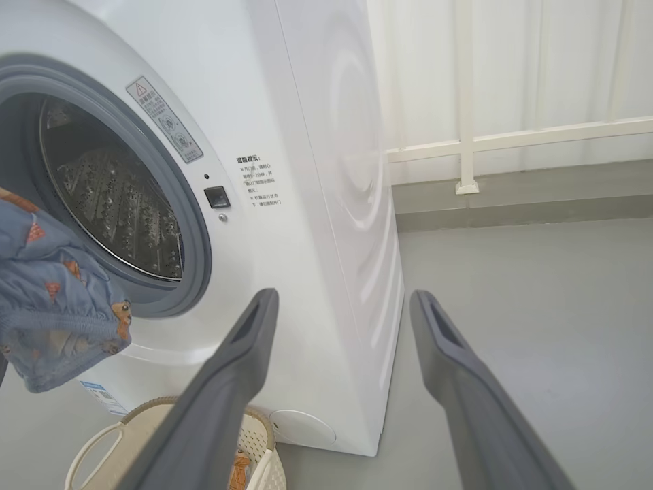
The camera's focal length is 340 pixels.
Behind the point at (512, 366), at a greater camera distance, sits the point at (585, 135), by 388 millimetres.
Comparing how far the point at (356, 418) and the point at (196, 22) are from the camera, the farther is the point at (356, 418).
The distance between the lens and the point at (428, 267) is 964 millimetres.
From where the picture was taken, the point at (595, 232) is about 917 millimetres away.
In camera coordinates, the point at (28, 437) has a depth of 732 millimetres.
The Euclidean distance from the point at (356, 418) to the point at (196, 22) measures 472 millimetres.
